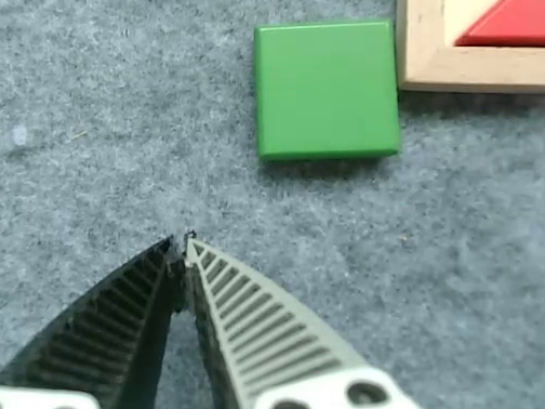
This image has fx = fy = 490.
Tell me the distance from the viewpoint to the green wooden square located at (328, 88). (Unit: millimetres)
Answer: The green wooden square located at (328, 88) sits 124 mm from the camera.
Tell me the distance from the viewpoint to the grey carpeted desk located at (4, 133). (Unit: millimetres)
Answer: The grey carpeted desk located at (4, 133) sits 140 mm from the camera.
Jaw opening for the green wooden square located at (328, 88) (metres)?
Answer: From the image, the width of the green wooden square located at (328, 88) is estimated at 0.035 m.
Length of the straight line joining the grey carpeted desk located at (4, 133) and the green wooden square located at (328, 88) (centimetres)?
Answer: The distance separating the grey carpeted desk located at (4, 133) and the green wooden square located at (328, 88) is roughly 9.1 cm.
